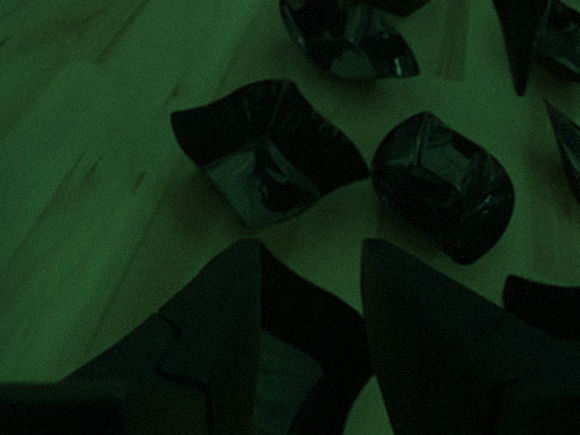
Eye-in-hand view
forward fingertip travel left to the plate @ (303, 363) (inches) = 4.7
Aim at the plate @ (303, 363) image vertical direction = down
